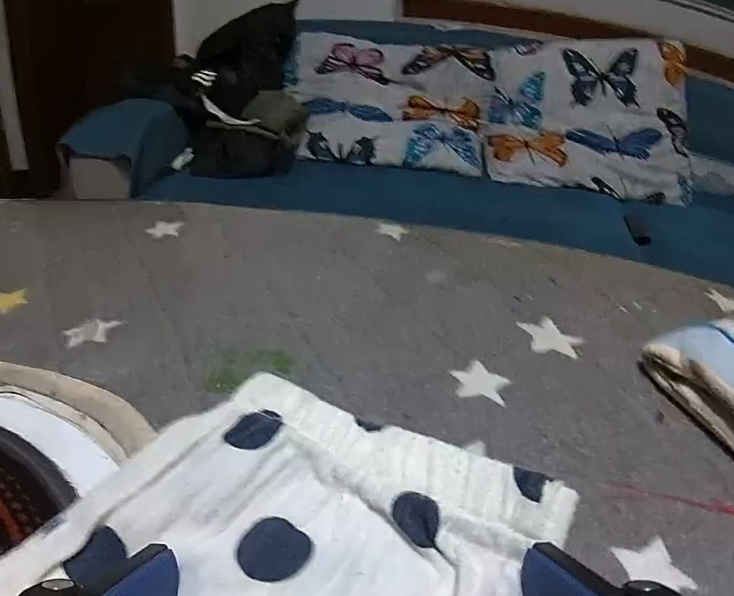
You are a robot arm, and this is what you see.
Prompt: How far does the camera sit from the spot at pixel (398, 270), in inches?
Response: 11.6 inches

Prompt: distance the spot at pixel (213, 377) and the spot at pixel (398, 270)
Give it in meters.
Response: 0.116 meters

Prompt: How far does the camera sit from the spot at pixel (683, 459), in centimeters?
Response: 18.5 centimeters

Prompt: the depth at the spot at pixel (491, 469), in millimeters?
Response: 165 millimeters

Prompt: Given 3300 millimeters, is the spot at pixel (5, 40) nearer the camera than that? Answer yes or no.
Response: yes

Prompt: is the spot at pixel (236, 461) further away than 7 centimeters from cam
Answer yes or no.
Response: yes

